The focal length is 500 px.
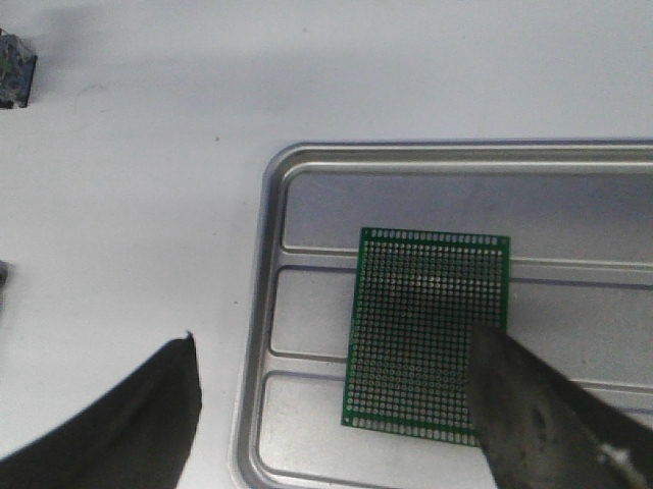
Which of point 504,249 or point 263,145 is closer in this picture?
point 504,249

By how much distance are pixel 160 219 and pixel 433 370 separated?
14.3cm

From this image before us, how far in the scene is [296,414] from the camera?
0.671 ft

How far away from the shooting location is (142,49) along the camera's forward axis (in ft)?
0.891

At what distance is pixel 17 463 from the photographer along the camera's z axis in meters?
0.070

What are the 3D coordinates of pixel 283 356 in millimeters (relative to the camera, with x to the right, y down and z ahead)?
(-17, 52, 212)

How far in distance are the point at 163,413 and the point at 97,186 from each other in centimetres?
19.0

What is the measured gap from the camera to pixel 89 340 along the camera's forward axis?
0.234 meters

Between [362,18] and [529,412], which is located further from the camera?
[362,18]

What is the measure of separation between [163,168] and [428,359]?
0.506 ft

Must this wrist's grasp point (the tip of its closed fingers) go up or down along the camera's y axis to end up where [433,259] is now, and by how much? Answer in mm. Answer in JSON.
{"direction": "up", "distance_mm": 21}

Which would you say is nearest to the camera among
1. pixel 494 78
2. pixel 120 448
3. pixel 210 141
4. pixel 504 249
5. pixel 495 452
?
pixel 120 448

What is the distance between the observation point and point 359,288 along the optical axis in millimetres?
212

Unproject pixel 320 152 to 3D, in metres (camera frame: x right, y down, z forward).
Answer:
(-0.001, -0.036, 0.226)

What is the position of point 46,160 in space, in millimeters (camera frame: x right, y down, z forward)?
(-145, -38, 265)

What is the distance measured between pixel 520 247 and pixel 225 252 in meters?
0.128

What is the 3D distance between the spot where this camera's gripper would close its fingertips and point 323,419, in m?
0.095

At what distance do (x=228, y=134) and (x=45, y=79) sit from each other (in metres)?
0.116

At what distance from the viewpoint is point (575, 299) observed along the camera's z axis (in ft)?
0.638

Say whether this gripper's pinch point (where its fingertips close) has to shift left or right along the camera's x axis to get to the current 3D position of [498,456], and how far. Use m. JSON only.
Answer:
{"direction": "right", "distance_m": 0.032}

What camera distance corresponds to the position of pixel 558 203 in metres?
0.205

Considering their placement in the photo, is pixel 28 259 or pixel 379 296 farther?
pixel 28 259

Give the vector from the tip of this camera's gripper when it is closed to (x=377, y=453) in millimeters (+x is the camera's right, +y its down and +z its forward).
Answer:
(18, 53, 78)

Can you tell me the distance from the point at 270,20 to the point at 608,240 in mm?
189

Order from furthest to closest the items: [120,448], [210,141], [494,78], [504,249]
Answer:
[210,141] → [494,78] → [504,249] → [120,448]

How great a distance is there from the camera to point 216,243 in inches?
9.21

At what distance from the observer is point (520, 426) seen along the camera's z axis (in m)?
0.090
